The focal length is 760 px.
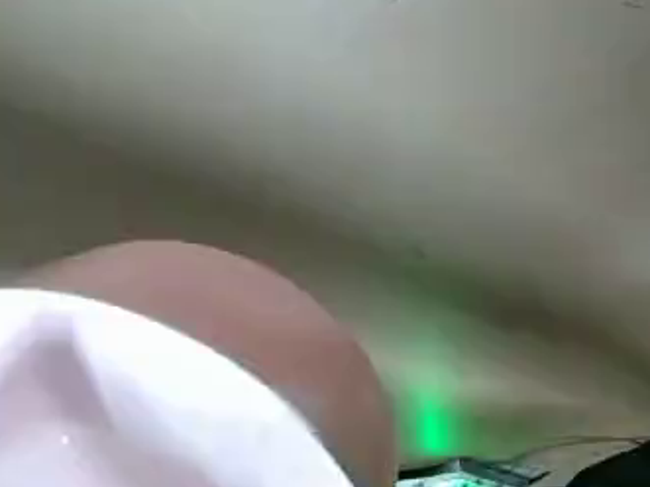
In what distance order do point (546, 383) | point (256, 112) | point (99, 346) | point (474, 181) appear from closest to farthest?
point (99, 346), point (256, 112), point (474, 181), point (546, 383)

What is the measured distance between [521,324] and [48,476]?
0.435 metres

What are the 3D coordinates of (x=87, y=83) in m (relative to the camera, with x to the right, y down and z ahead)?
(-0.104, -0.071, 0.360)

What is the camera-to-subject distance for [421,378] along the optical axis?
64.1 centimetres

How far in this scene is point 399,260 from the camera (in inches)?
19.30

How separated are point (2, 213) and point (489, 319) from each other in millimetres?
330

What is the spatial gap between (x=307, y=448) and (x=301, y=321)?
5.6 cm

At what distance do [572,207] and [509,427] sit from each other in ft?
1.217

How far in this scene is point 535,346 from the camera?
1.991ft

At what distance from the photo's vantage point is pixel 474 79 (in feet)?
1.200

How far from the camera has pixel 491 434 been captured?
2.521 ft

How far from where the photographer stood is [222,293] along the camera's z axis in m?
0.145

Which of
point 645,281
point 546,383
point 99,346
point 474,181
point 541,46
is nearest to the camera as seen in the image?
point 99,346

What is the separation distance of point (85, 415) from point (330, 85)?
0.210m

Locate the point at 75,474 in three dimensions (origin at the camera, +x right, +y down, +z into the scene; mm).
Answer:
(-64, 60, 206)

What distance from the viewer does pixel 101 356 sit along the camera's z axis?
0.197 metres

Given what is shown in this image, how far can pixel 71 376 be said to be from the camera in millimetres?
198

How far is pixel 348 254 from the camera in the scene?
1.585ft

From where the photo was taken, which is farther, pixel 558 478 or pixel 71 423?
pixel 558 478

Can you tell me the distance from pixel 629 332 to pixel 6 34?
48.9 centimetres

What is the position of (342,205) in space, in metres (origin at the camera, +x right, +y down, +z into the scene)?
(0.011, -0.022, 0.441)

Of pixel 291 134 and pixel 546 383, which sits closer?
pixel 291 134

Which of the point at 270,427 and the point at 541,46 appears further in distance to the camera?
the point at 541,46
